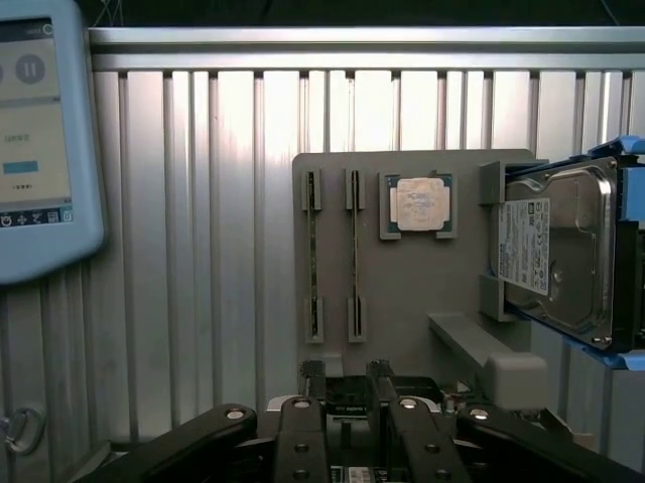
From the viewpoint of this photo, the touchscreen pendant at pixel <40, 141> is 32.0 cm away.
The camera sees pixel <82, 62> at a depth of 31.9 cm.
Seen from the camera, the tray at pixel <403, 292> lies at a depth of 34.6 cm.
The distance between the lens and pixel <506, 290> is 30.8 cm.
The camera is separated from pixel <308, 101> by 34.6 cm.
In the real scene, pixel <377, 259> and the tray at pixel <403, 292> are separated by 3.7 cm, point to point.
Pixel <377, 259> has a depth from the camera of 34.4 cm.
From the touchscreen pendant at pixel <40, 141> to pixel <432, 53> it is 33.6 cm.
